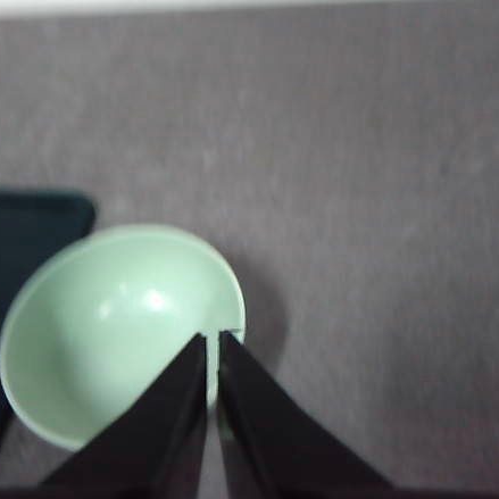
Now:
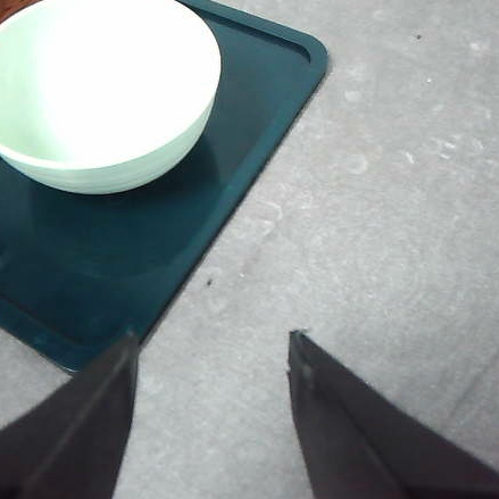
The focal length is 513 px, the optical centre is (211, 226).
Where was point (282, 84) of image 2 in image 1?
[59, 239]
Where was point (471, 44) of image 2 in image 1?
[203, 156]
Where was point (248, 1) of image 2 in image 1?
[22, 176]
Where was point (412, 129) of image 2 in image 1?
hidden
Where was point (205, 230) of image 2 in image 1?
hidden
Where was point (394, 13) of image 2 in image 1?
[142, 149]
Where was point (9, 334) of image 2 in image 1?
out of view
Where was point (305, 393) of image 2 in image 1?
on the gripper
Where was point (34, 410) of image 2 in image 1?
on the gripper
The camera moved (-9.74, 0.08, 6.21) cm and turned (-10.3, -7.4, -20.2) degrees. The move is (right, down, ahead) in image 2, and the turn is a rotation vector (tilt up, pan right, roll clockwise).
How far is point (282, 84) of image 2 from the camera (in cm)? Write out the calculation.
Same point in image 1: (59, 239)
Lens distortion: small
Without the rotation = (59, 239) rotated by (10.3, 7.4, 20.2) degrees = (146, 107)
Parallax in x = 146 − 282 = -136 px
Pixels from centre = 146 − 211 = -65 px
Depth = (focal length × move right − pixels from centre × move ahead) ÷ parallax = (513 × (-9.74) − (-65) × 6.21) ÷ (-136) = (-4996.62 − (-403.65)) ÷ (-136) = -4592.97 ÷ (-136) = 33.8 cm
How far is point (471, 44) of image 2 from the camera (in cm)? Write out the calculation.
Same point in image 1: (203, 156)
Lens distortion: small
Without the rotation = (203, 156) rotated by (10.3, 7.4, 20.2) degrees = (312, 73)
Parallax in x = 312 − 471 = -159 px
Pixels from centre = 312 − 211 = 101 px
Depth = (focal length × move right − pixels from centre × move ahead) ÷ parallax = (513 × (-9.74) − 101 × 6.21) ÷ (-159) = (-4996.62 − 627.21) ÷ (-159) = -5623.83 ÷ (-159) = 35.4 cm
